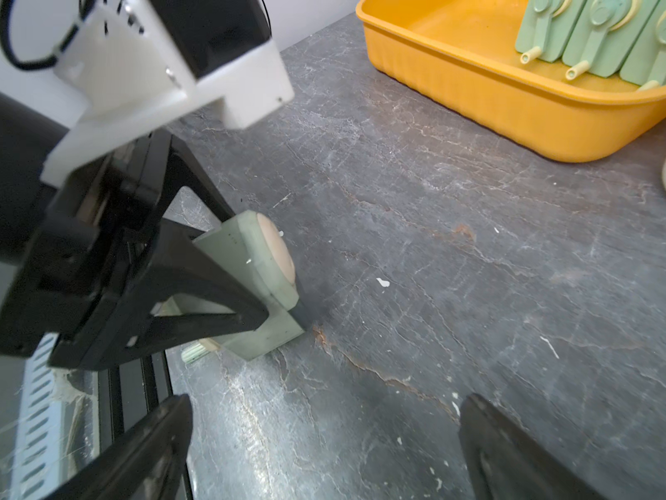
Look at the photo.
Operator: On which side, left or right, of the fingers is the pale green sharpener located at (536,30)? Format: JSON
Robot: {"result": "right"}
